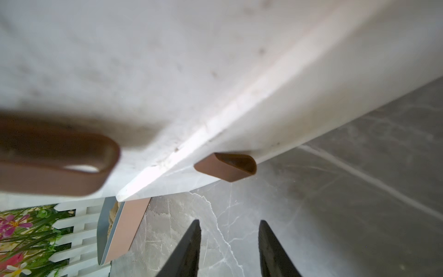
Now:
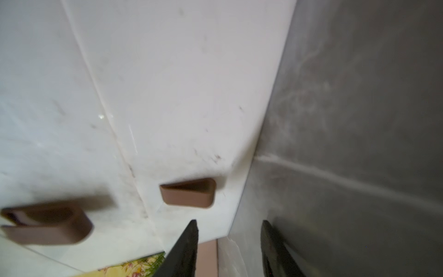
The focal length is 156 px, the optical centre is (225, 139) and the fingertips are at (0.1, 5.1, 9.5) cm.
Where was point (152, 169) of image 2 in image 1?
[231, 140]
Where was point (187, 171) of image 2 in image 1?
[248, 147]
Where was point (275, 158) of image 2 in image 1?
[328, 155]
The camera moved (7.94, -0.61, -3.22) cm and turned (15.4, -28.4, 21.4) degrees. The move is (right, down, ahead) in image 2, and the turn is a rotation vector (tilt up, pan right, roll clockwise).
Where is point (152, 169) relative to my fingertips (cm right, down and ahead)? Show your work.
Match in image 1: (231, 140)
Lens distortion: small
Corrected for the turn = (231, 140) rotated by (-15.4, 28.4, -21.4) degrees = (327, 167)
Disparity in x = 327 - 152 = 175 px
Pixels from centre = 327 - 225 = 102 px
Depth = (focal length * move right - pixels from centre * move ahead) / disparity = (156 * 7.94 - 102 * (-3.22)) / 175 = (1238.64 - (-328.44)) / 175 = 1567.08 / 175 = 9.0 cm
Right of the camera = (x - centre x) * depth / focal length = (152 - 225) * 9.0 / 156 = -4.2 cm
Down from the camera = (y - centre y) * depth / focal length = (169 - 139) * 9.0 / 156 = 1.7 cm
Offset = (right, down, depth) - fingertips = (-4.2, 1.7, 9.0) - (0.1, 5.1, 9.5) = (-4.3, -3.4, -0.5) cm
Is that point where the fingertips would close? no
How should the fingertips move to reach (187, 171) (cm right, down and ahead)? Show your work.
Match in image 1: (248, 147)
Lens distortion: small
Corrected for the turn = (248, 147) rotated by (-15.4, 28.4, -21.4) degrees = (355, 168)
Disparity in x = 355 - 187 = 168 px
Pixels from centre = 355 - 225 = 130 px
Depth = (focal length * move right - pixels from centre * move ahead) / disparity = (156 * 7.94 - 130 * (-3.22)) / 168 = (1238.64 - (-418.6)) / 168 = 1657.24 / 168 = 9.9 cm
Right of the camera = (x - centre x) * depth / focal length = (187 - 225) * 9.9 / 156 = -2.4 cm
Down from the camera = (y - centre y) * depth / focal length = (171 - 139) * 9.9 / 156 = 2.0 cm
Offset = (right, down, depth) - fingertips = (-2.4, 2.0, 9.9) - (0.1, 5.1, 9.5) = (-2.5, -3.1, 0.4) cm
Is that point where the fingertips would close? no
